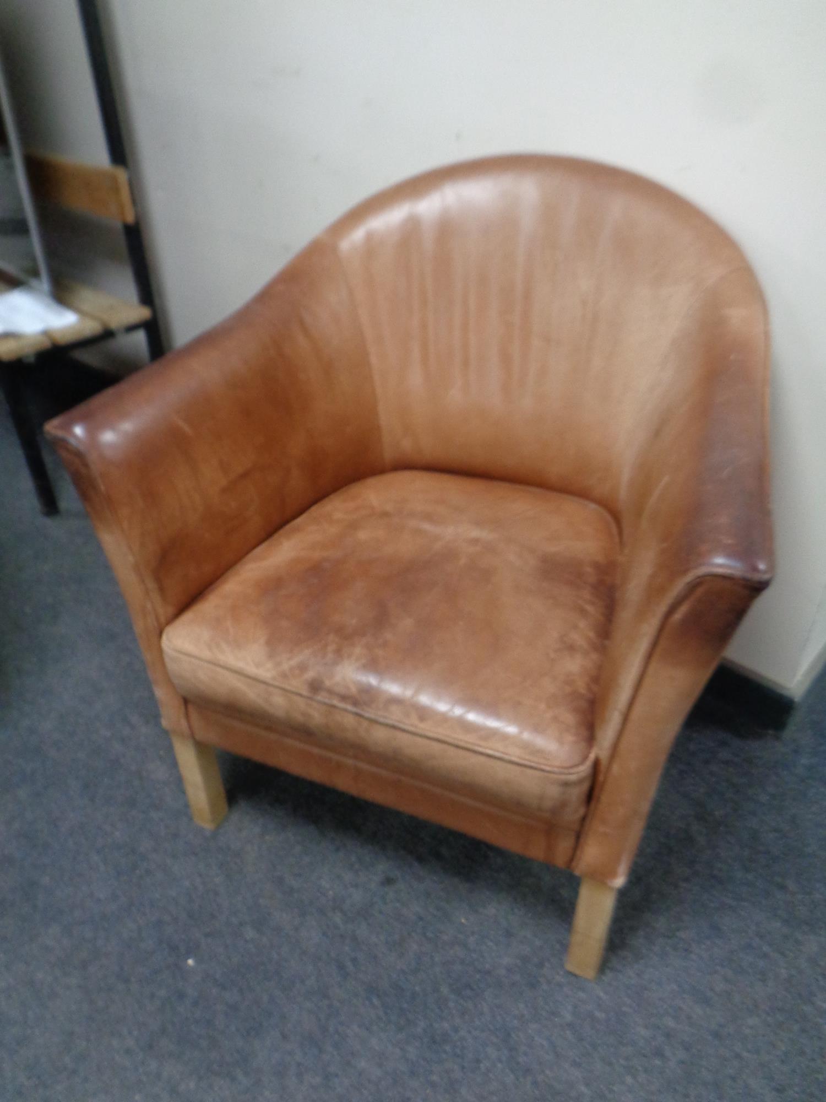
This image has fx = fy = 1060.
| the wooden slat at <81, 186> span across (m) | 0.09 |
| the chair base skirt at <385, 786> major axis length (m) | 0.47 |
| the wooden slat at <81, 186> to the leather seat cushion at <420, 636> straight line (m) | 1.28 |
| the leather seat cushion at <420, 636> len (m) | 0.48 |
